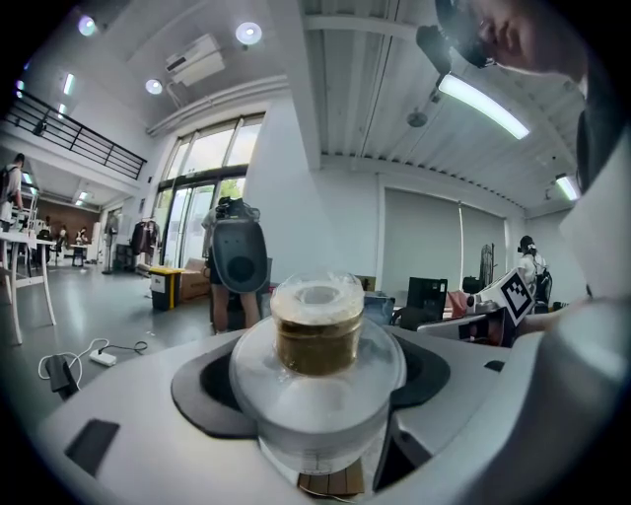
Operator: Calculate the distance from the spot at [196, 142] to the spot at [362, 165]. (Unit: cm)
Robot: 485.2 centimetres
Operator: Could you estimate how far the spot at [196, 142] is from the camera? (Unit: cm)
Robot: 316.8 centimetres
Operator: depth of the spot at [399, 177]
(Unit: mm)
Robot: 2176 millimetres
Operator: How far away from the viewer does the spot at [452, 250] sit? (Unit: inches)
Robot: 82.7 inches
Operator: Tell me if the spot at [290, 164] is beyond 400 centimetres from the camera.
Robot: no
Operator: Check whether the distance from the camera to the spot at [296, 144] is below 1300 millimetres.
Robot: no
